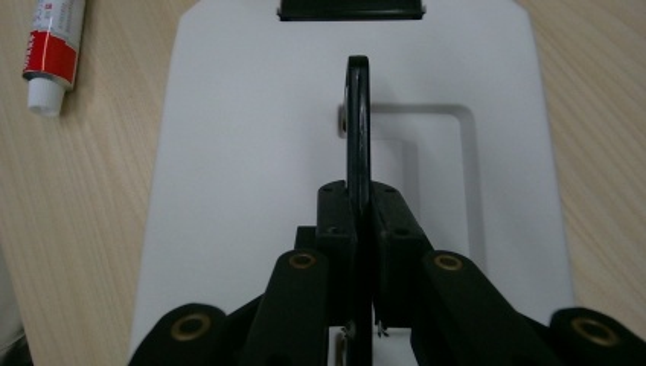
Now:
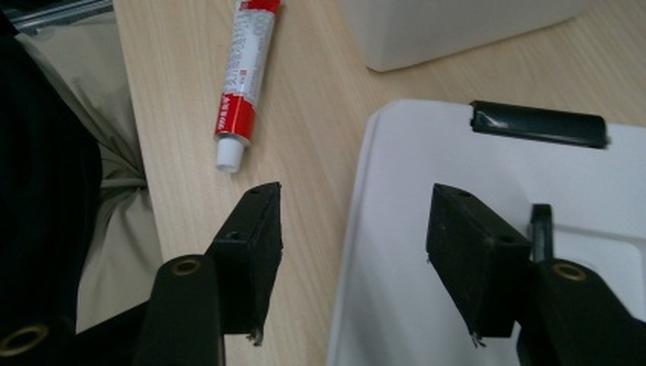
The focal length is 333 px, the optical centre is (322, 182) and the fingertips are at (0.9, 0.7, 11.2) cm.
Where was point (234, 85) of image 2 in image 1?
[39, 20]
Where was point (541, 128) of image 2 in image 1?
[355, 4]
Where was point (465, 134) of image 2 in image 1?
[273, 27]
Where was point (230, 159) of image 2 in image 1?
[44, 100]
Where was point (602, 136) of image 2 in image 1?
[418, 5]
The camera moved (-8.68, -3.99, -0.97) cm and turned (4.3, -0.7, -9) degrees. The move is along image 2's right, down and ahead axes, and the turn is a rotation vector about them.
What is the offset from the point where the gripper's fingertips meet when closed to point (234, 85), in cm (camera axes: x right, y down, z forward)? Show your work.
Match in image 1: (39, 20)
Lens distortion: small
With the camera's turn undone = (39, 20) rotated by (-4.3, 0.7, 9) degrees = (82, 12)
Parallax in x = 82 - 234 = -152 px
Pixels from centre = 82 - 322 = -240 px
Depth = (focal length * move right - pixels from centre * move ahead) / parallax = (333 * (-8.68) - (-240) * (-0.97)) / (-152) = (-2890.44 - 232.8) / (-152) = -3123.24 / (-152) = 20.5 cm
Right of the camera = (x - centre x) * depth / focal length = (234 - 322) * 20.5 / 333 = -5.4 cm
Down from the camera = (y - centre y) * depth / focal length = (85 - 182) * 20.5 / 333 = -6.0 cm
From the fingertips = (right, down, depth) - fingertips = (-5.4, -6.0, 20.5) - (0.9, 0.7, 11.2) = (-6.3, -6.7, 9.3) cm
Is that point where the fingertips would close? no
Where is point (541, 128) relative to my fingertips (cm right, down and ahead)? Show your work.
Match in image 1: (355, 4)
Lens distortion: small
With the camera's turn undone = (355, 4) rotated by (-4.3, 0.7, 9) degrees = (382, 42)
Parallax in x = 382 - 541 = -159 px
Pixels from centre = 382 - 322 = 60 px
Depth = (focal length * move right - pixels from centre * move ahead) / parallax = (333 * (-8.68) - 60 * (-0.97)) / (-159) = (-2890.44 - (-58.2)) / (-159) = -2832.24 / (-159) = 17.8 cm
Right of the camera = (x - centre x) * depth / focal length = (541 - 322) * 17.8 / 333 = 11.7 cm
Down from the camera = (y - centre y) * depth / focal length = (128 - 182) * 17.8 / 333 = -2.9 cm
From the fingertips = (right, down, depth) - fingertips = (11.7, -2.9, 17.8) - (0.9, 0.7, 11.2) = (10.8, -3.6, 6.6) cm
Is that point where the fingertips would close? no
